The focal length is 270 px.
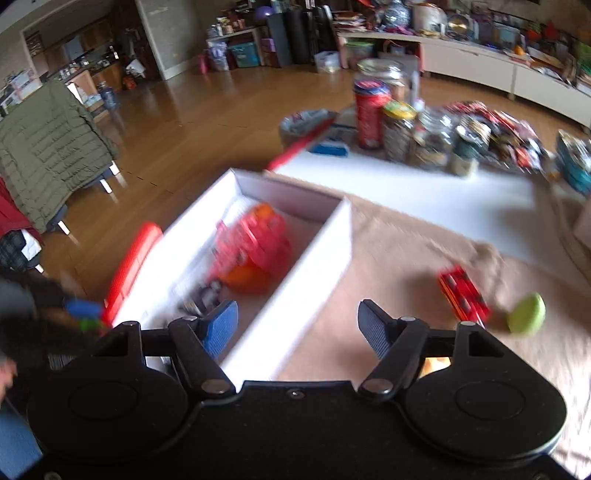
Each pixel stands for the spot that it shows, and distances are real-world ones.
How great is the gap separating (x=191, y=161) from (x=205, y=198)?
1.122m

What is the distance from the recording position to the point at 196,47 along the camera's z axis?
3683 mm

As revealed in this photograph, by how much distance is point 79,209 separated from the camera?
136.2 cm

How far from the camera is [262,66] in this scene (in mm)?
2618

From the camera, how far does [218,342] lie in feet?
0.347

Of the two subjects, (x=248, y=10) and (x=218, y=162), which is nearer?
(x=218, y=162)

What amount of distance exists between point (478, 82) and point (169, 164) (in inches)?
86.70

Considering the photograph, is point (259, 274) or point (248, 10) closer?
point (259, 274)

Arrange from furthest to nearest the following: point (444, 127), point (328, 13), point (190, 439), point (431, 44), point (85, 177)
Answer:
point (328, 13)
point (431, 44)
point (85, 177)
point (444, 127)
point (190, 439)

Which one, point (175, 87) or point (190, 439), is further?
point (175, 87)

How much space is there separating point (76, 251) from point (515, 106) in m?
2.864

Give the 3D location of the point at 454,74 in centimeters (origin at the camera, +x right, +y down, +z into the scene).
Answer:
(117.5, -125.9, 154.2)

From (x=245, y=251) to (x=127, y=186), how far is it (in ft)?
4.637

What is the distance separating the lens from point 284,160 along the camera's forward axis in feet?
2.081

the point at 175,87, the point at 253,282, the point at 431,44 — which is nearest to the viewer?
the point at 253,282

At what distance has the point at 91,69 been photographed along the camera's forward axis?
3461 millimetres

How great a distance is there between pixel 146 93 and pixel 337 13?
3.018 meters

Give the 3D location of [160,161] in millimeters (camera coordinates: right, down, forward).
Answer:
(-836, -485, 1473)

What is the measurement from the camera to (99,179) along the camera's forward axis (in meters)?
1.237

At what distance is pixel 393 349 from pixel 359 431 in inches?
1.32

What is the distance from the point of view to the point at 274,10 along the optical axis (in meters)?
2.129

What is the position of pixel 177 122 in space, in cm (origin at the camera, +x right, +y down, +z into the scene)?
(-95.0, -94.4, 188.6)

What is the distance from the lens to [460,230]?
1.377ft
